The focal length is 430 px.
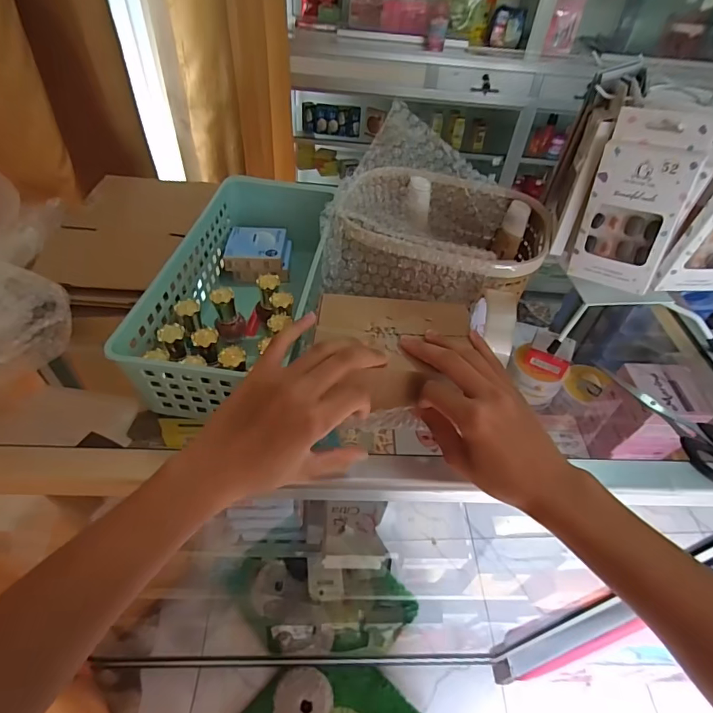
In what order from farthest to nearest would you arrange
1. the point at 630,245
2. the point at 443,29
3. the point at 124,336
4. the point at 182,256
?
the point at 443,29 → the point at 182,256 → the point at 630,245 → the point at 124,336

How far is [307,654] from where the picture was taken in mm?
1108

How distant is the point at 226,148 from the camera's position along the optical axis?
1032mm

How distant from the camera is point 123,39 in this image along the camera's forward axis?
1.03 meters

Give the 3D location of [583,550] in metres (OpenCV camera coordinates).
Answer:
(0.148, 0.126, 0.281)

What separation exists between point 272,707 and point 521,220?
1.21 m

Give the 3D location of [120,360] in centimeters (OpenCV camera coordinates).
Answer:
(-17.5, 0.3, 32.0)

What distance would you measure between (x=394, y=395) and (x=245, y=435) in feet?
0.41

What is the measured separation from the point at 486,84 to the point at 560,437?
1385 mm

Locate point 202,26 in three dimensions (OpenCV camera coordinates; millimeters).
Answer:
(-301, -645, 843)

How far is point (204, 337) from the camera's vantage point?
1.216 feet

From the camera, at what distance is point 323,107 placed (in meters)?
1.62

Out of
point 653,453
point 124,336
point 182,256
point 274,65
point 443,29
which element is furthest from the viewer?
point 443,29

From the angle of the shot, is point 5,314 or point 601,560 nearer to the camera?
point 601,560

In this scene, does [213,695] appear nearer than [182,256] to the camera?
No

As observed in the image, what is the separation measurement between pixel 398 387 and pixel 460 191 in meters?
0.27

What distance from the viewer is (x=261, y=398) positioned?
11.00 inches

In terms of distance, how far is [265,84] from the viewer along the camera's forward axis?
1.19 meters

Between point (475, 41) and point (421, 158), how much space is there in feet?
4.97

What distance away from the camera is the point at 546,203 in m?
0.47

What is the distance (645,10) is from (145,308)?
227.8 centimetres

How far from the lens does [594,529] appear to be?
0.28 meters
